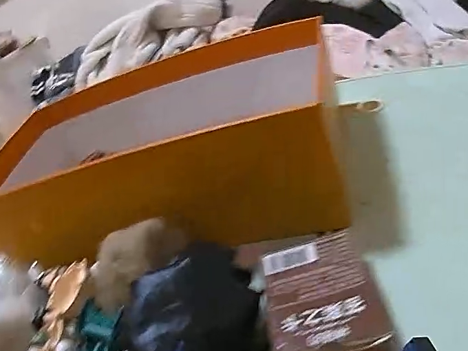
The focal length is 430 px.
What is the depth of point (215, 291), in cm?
13.7
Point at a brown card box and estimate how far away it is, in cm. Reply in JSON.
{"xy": [330, 328], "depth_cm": 13.0}
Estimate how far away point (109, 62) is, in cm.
111.6
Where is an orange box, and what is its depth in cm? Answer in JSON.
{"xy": [216, 138], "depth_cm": 15.9}
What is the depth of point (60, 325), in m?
0.17
